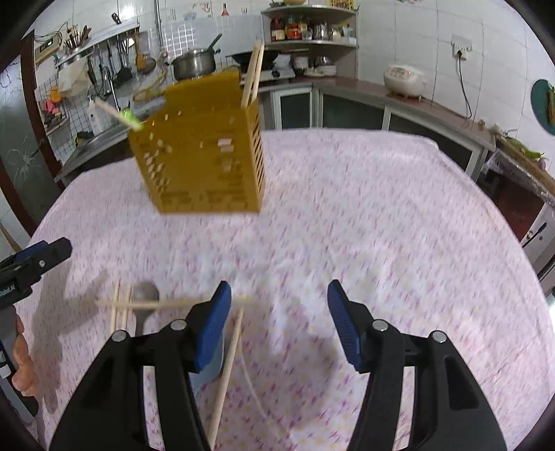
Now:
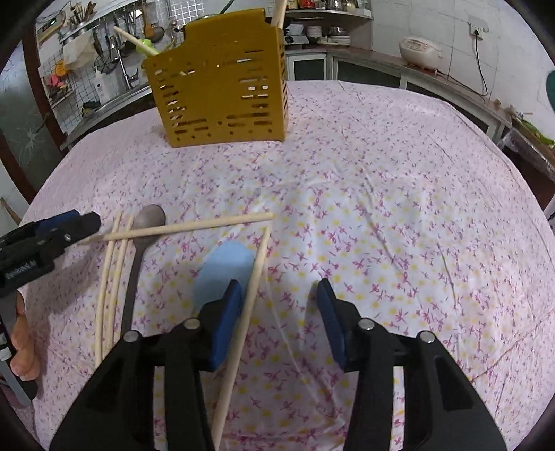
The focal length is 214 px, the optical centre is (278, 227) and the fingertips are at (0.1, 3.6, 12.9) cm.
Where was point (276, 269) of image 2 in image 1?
[248, 343]
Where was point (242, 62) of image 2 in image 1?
[217, 142]
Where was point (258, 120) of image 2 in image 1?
[234, 197]
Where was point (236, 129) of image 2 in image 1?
[215, 204]
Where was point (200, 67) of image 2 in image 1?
[179, 144]
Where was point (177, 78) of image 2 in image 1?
[159, 152]
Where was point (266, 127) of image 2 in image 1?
[242, 203]
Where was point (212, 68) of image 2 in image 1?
[190, 146]
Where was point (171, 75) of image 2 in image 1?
[153, 150]
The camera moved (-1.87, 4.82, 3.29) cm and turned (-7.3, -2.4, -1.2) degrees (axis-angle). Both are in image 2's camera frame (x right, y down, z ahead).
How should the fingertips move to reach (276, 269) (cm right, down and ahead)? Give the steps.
In image 1: (248, 343)
Lens distortion: too large to triangulate
Estimated depth ≈ 13.6 cm
Right of the camera = (x - centre x) × depth / focal length = (276 - 278) × 13.6 / 214 = -0.1 cm
Down from the camera = (y - centre y) × depth / focal length = (269 - 227) × 13.6 / 214 = 2.7 cm
Offset = (right, down, depth) - fingertips = (-0.1, 2.7, 13.6) - (0.1, 3.6, 12.9) = (-0.2, -0.9, 0.7) cm
Would the fingertips close on that exact spot? maybe
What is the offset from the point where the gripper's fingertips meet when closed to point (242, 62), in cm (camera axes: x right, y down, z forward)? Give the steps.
In image 1: (217, 142)
Lens distortion: too large to triangulate
Estimated depth ≈ 16.1 cm
Right of the camera ≈ -3.4 cm
Down from the camera ≈ -16.2 cm
Offset = (right, down, depth) - fingertips = (-3.4, -16.2, 16.1) - (0.1, 3.6, 12.9) = (-3.5, -19.8, 3.2) cm
Would the fingertips close on that exact spot? no
